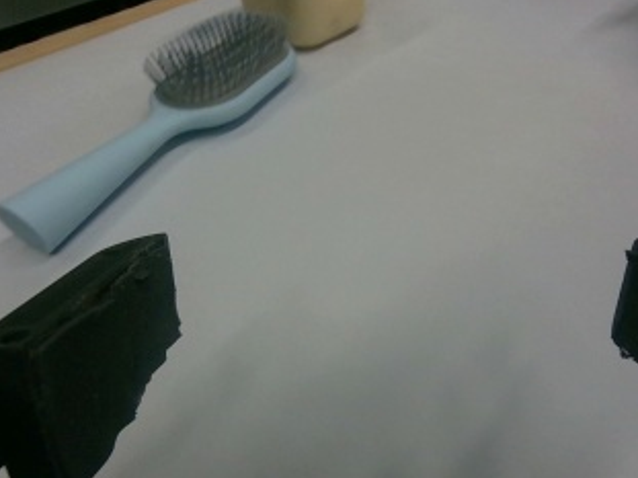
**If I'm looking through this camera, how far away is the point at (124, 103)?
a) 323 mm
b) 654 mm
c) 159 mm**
a

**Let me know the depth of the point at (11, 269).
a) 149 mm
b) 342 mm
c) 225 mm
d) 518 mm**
c

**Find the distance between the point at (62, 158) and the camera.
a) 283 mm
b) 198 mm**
a

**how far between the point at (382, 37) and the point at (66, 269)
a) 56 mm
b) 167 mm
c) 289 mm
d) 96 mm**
c

